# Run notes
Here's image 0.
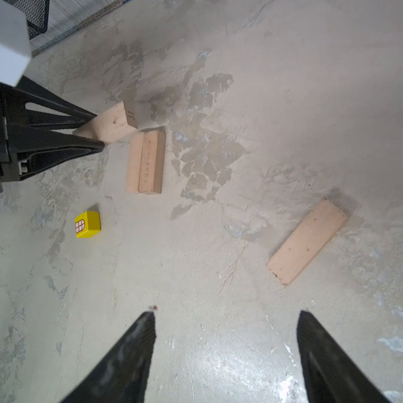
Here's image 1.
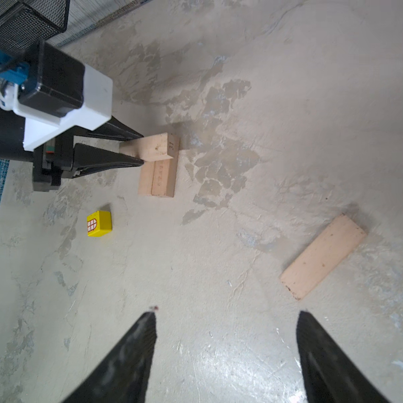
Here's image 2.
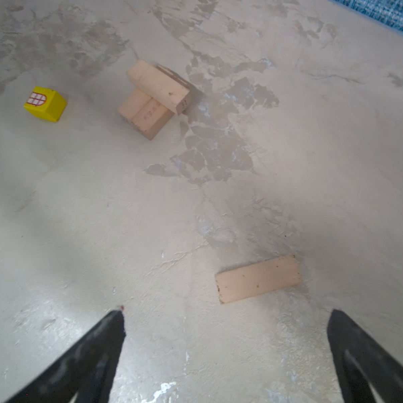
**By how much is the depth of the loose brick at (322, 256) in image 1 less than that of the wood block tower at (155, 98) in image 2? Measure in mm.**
72 millimeters

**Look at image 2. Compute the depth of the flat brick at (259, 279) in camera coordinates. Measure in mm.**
200 millimeters

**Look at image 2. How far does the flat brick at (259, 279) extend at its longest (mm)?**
76 millimeters

